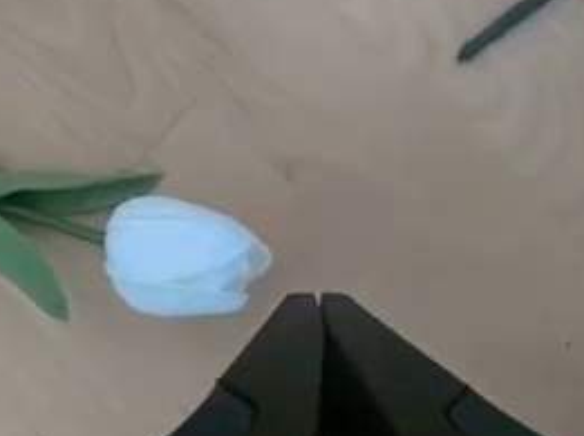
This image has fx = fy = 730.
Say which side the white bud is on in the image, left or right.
left
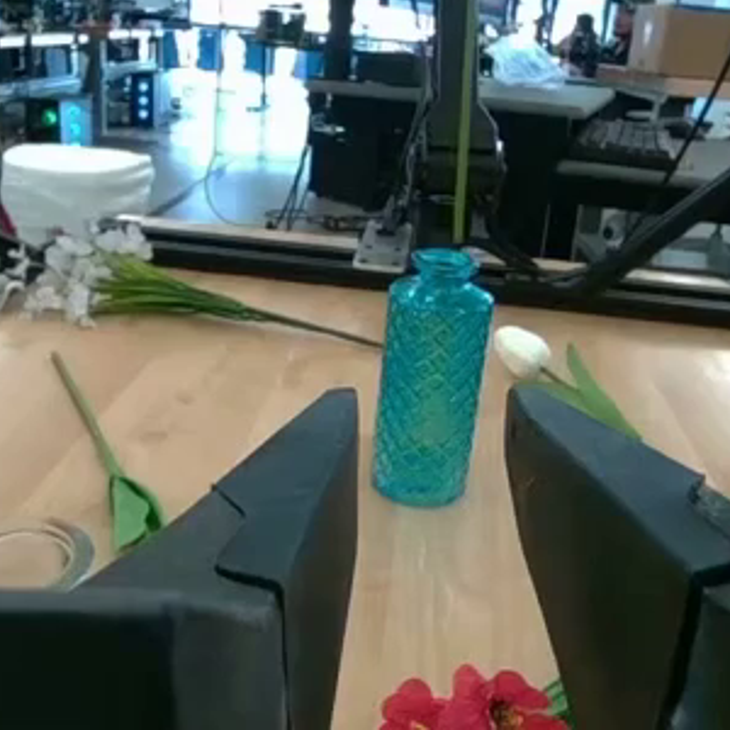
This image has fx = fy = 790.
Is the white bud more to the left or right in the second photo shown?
right
